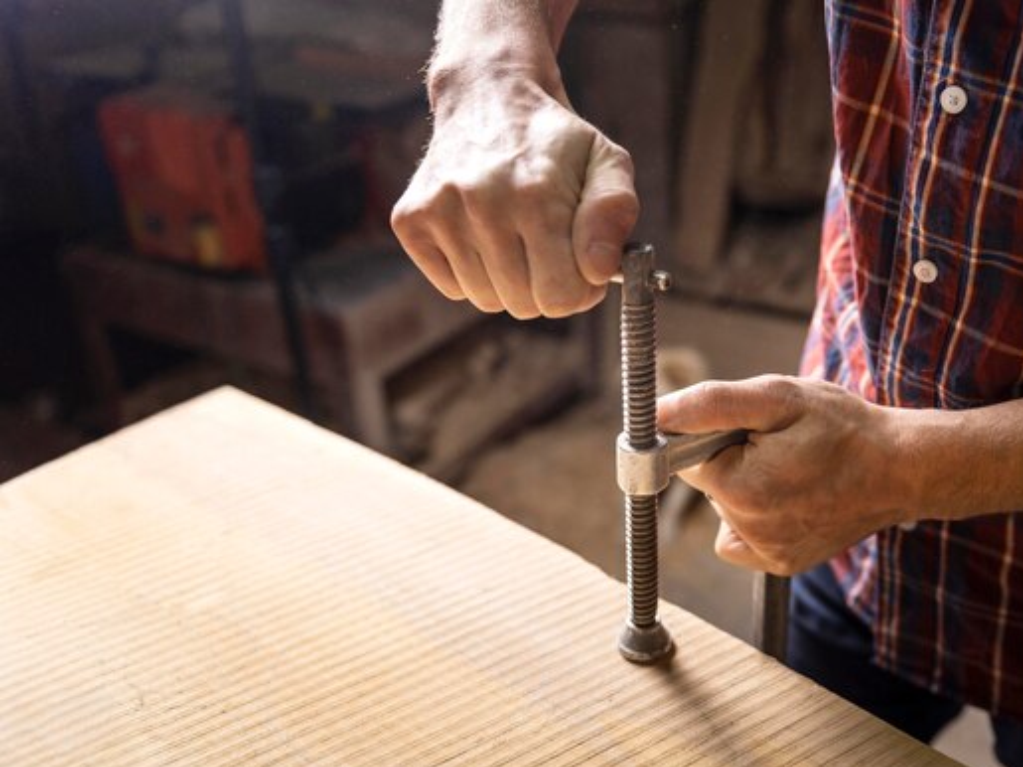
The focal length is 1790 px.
the red object in background seen at (183, 177) observed depth ... 10 ft
